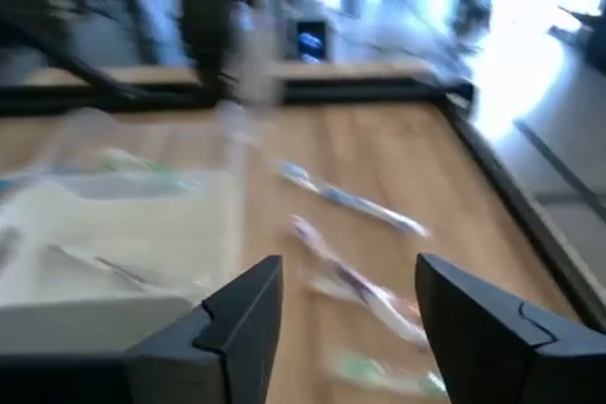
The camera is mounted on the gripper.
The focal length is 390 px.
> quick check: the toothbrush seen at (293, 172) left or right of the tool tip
left
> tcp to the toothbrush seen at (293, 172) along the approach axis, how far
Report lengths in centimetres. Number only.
36.8
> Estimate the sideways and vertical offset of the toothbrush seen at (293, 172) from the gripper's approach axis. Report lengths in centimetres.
left 4.7, down 7.1
